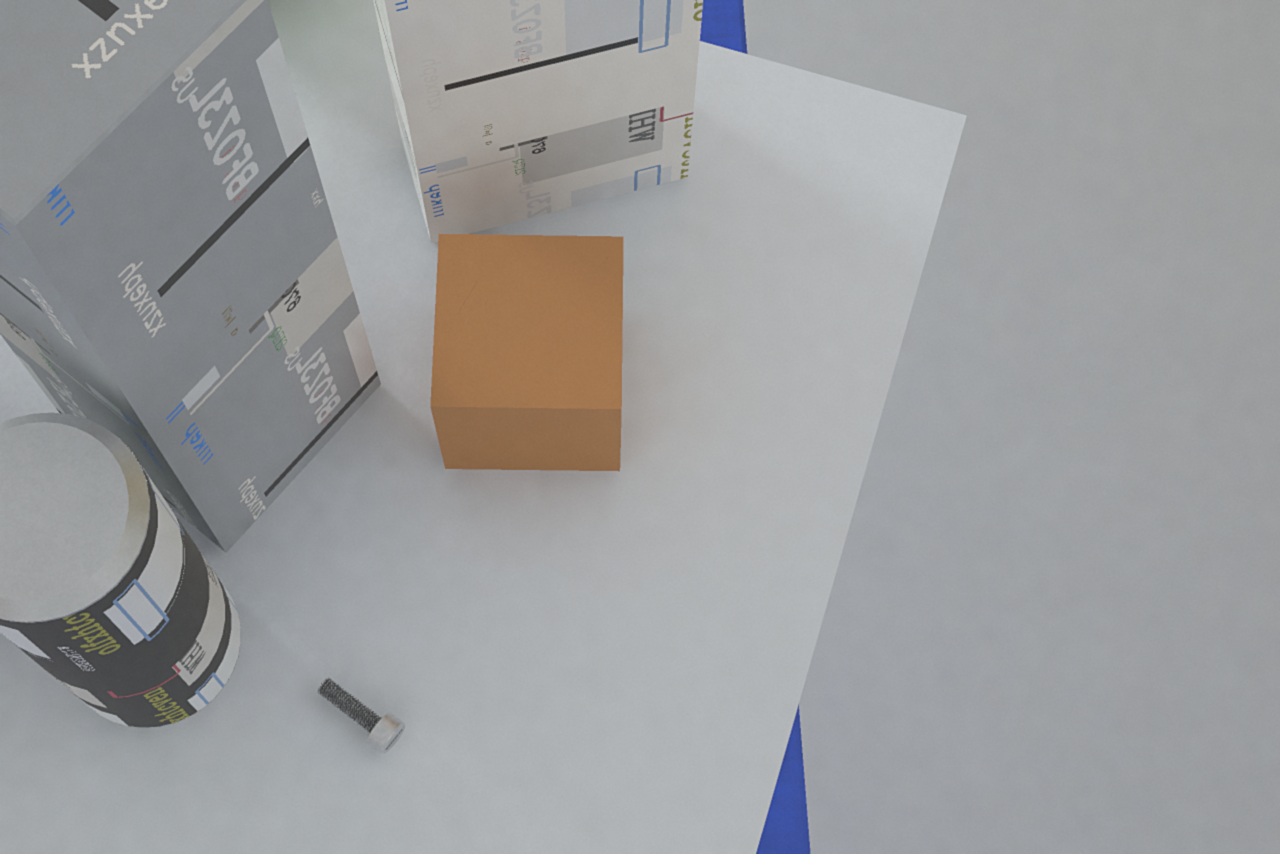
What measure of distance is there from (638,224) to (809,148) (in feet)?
0.212

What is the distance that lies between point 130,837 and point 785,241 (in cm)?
27.9

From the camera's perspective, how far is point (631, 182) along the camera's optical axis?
25.03 inches

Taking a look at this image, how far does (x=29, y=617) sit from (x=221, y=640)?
0.348 ft

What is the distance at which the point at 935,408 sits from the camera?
4.648ft

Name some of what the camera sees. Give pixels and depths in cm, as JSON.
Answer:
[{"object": "block", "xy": [528, 352], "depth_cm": 56.2}, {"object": "bolt", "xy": [364, 716], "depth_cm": 57.2}]

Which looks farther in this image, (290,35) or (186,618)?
(290,35)

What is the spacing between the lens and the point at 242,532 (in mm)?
597

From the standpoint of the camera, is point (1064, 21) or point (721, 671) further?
point (1064, 21)

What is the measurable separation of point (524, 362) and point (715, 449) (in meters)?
0.081

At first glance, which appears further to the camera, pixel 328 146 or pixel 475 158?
pixel 328 146

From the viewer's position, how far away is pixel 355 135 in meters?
0.649

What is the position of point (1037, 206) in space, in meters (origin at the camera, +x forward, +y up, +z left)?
(1.476, 0.169, -0.305)

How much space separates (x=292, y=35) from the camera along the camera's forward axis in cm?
66.1

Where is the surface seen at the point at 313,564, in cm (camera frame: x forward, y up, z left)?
(59.6, -4.3, 10.1)

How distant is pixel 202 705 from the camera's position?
0.573 m

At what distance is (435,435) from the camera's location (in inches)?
24.09

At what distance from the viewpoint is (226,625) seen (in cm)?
56.1
